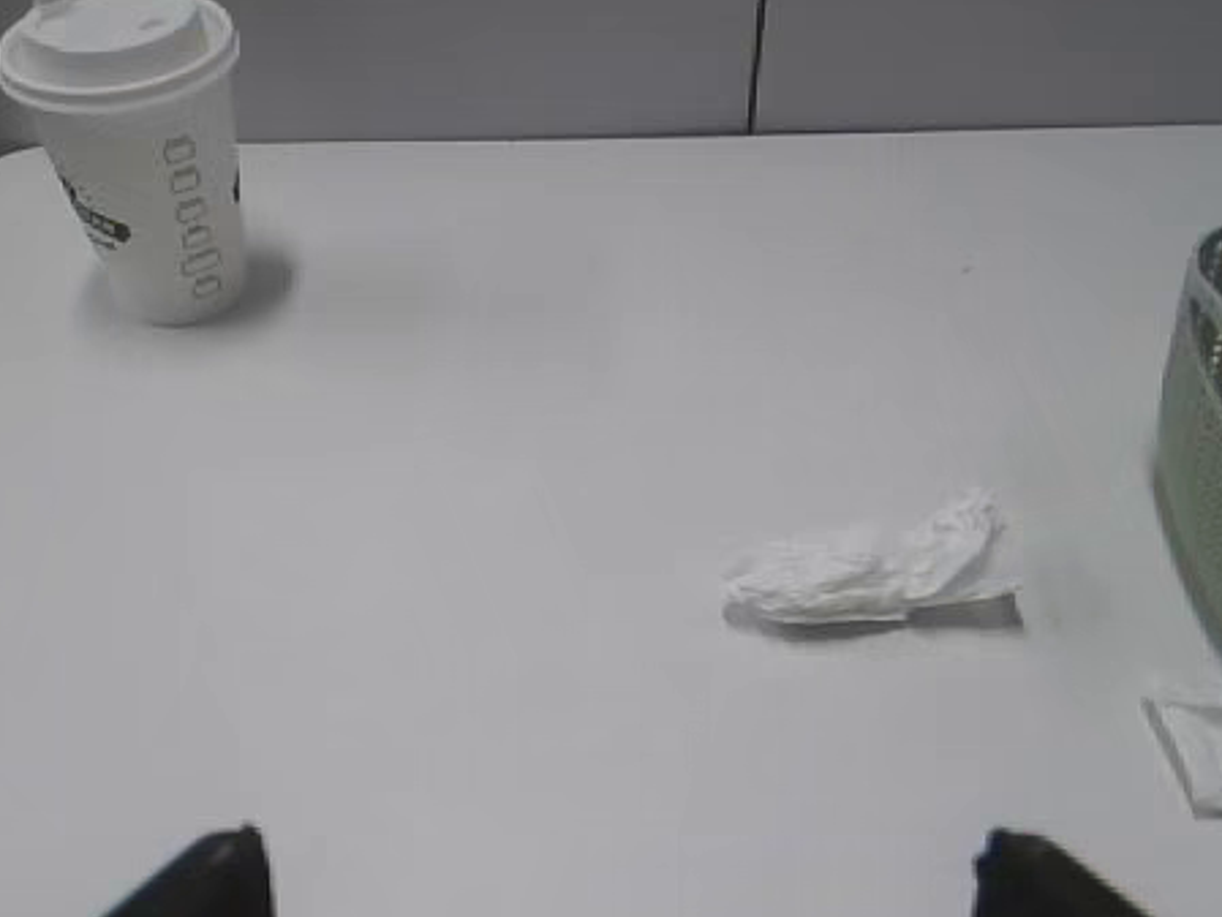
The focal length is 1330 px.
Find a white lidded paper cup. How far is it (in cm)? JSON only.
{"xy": [131, 142], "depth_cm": 50.4}
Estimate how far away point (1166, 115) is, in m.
0.704
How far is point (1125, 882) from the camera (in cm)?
39.0
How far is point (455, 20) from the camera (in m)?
0.641
